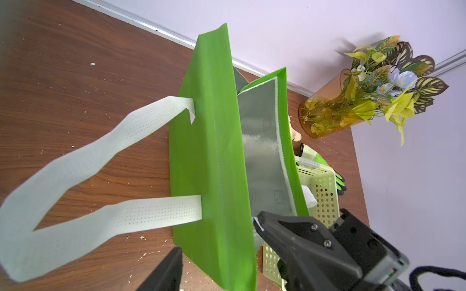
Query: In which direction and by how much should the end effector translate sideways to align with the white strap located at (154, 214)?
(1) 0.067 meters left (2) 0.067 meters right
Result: (1)
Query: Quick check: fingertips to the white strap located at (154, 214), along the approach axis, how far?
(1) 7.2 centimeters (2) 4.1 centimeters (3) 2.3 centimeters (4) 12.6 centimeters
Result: (2)
